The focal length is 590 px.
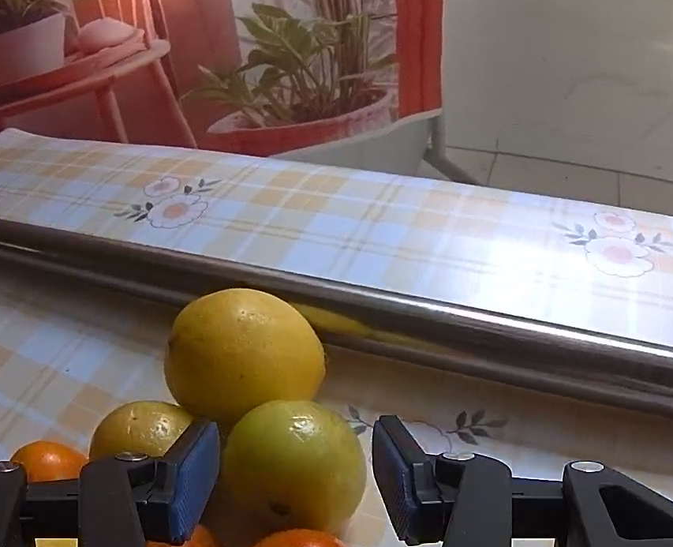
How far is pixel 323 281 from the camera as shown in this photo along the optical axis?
0.254 metres

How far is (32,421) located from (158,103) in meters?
0.755

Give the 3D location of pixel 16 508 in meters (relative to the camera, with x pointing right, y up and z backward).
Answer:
(-0.046, -0.034, -0.071)

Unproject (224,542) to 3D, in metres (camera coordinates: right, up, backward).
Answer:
(-0.037, -0.090, -0.181)

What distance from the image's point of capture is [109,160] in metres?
0.448

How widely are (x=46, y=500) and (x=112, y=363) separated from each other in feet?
0.641

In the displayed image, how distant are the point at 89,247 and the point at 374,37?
0.815m

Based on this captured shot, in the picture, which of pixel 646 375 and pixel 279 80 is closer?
pixel 646 375

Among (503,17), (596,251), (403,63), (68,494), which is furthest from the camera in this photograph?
(503,17)

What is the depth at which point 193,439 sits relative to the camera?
121 mm

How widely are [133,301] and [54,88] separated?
66.9cm

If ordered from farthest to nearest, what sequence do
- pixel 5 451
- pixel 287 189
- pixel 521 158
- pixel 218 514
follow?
pixel 521 158 > pixel 287 189 > pixel 5 451 > pixel 218 514

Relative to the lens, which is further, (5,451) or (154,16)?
(154,16)

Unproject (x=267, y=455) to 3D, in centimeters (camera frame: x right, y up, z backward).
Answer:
(-2.1, -5.6, -17.5)

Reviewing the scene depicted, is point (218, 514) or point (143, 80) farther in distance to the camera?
point (143, 80)

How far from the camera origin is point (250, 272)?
265 mm

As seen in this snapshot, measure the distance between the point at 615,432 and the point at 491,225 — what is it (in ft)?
0.492

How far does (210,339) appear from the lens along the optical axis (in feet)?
0.661

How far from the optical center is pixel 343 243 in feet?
1.067

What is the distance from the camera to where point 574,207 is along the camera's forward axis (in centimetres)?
33.9

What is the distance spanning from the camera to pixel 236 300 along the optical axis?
8.34 inches

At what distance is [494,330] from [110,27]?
2.629 feet

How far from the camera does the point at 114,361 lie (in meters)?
0.267
